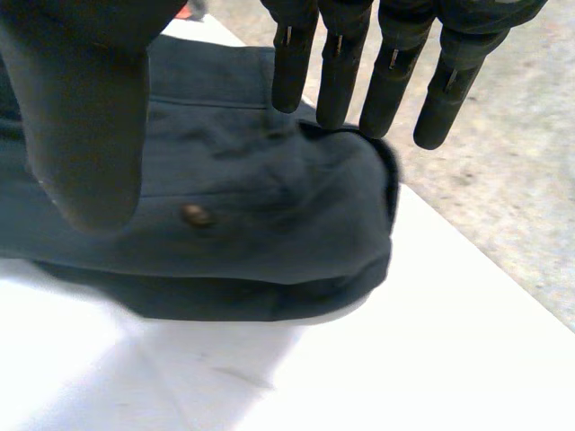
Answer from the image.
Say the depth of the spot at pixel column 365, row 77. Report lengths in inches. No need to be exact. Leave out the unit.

24

